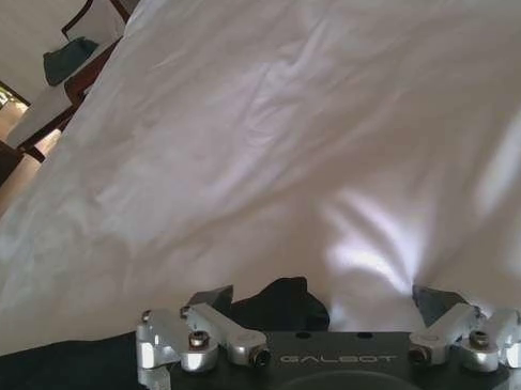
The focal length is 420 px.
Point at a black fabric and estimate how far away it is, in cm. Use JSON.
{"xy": [62, 62], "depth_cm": 333.0}
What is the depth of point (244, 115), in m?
0.426
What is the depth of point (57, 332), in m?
0.377
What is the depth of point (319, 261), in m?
0.255
